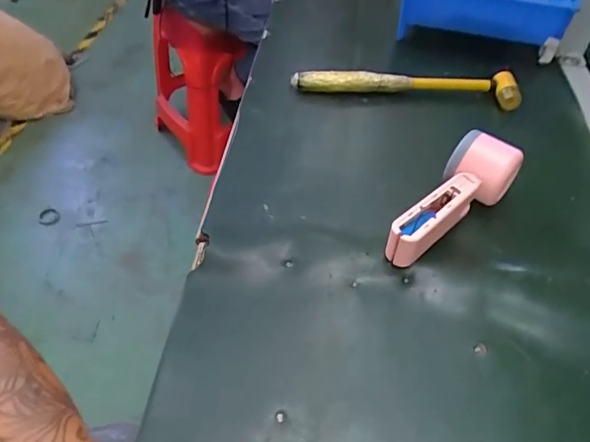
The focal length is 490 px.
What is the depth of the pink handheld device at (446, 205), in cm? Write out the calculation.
Edge pixels: (503, 141), (398, 267)
Actual size across the line of sight ≈ 14.7 cm
Size in the image = √((503 − 398)² + (267 − 141)²) = 164 px
Distance from the camera = focal length × actual size / size in the image = 490 × 14.7 / 164 = 43.9 cm
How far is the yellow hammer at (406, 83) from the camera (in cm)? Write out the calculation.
Edge pixels: (294, 87), (519, 87)
Actual size across the line of sight ≈ 27.1 cm
Size in the image = 519 − 294 = 225 px
Distance from the camera = focal length × actual size / size in the image = 490 × 27.1 / 225 = 59.0 cm
